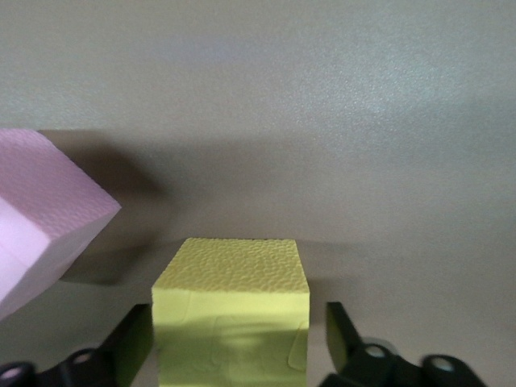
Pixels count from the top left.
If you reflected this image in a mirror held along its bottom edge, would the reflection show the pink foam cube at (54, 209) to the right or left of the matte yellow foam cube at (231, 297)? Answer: Left
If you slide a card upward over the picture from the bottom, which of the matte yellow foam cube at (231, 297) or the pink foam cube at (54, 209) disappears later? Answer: The pink foam cube
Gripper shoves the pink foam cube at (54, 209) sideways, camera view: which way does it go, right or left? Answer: Left
